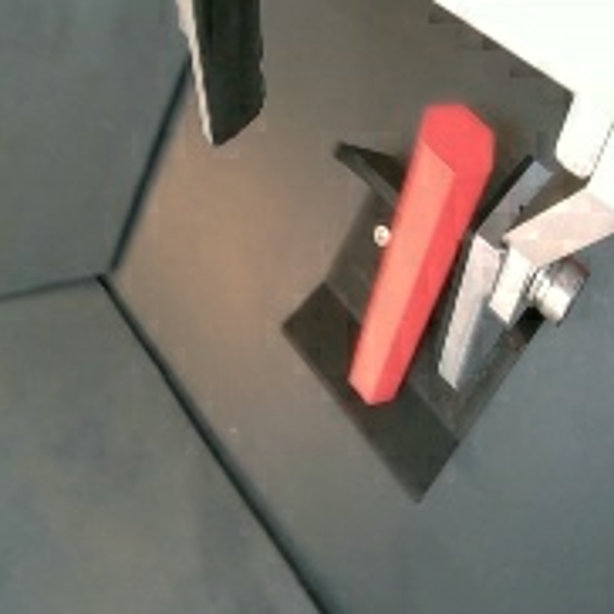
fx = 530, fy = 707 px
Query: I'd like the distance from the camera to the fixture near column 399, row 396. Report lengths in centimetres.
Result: about 33.2 cm
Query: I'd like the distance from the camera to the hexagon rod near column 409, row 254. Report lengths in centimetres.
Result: about 24.0 cm
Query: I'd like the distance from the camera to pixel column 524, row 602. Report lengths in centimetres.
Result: about 31.8 cm
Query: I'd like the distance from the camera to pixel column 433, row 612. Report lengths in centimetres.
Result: about 35.0 cm
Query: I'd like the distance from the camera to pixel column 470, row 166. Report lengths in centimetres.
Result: about 20.5 cm
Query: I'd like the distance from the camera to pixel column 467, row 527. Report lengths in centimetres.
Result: about 33.3 cm
